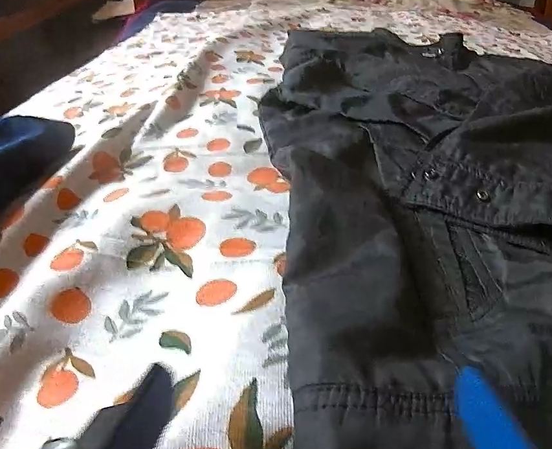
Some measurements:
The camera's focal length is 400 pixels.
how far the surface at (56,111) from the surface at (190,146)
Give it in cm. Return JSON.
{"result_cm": 26.4}
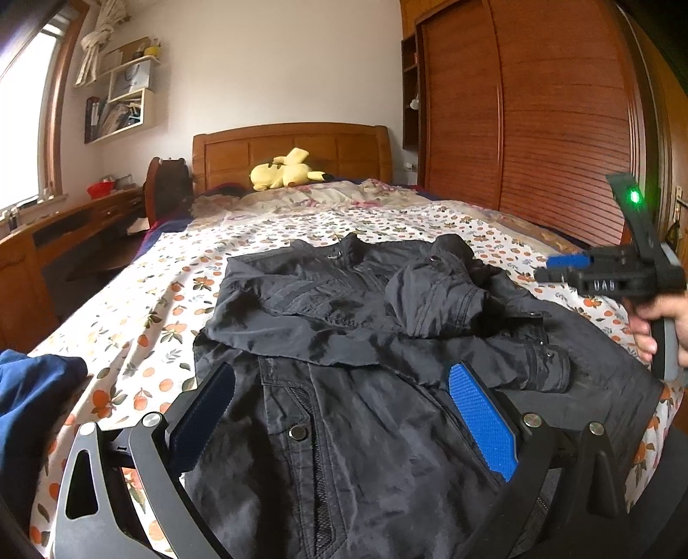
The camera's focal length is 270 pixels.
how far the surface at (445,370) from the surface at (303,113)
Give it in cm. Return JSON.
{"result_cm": 202.3}
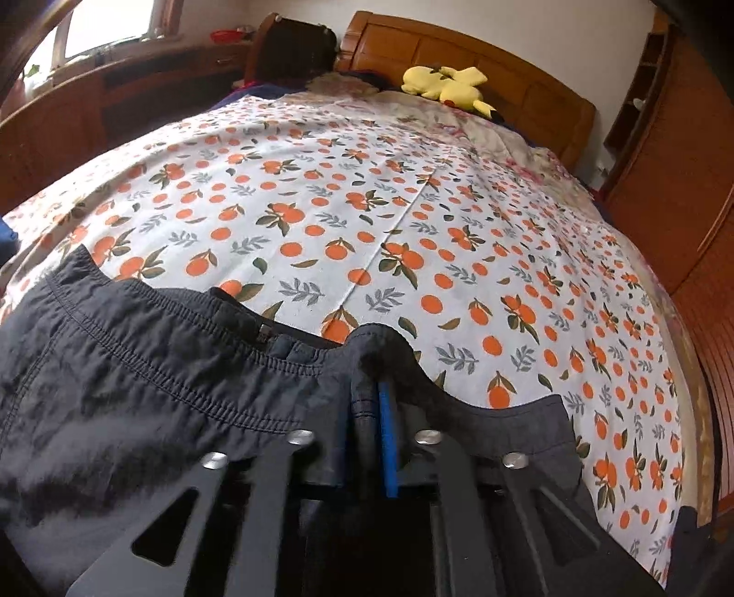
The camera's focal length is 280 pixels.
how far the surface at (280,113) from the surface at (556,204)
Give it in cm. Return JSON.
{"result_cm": 80.1}
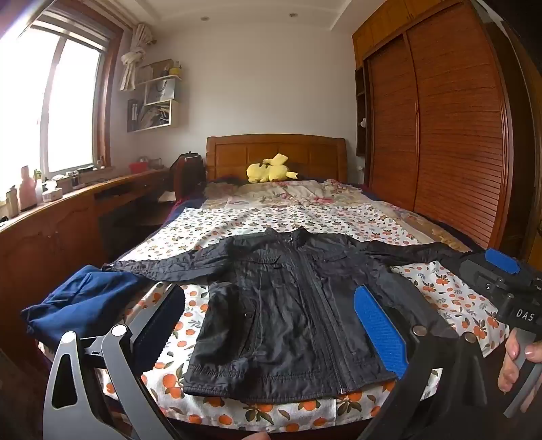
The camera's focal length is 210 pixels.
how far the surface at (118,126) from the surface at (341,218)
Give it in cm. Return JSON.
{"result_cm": 219.3}
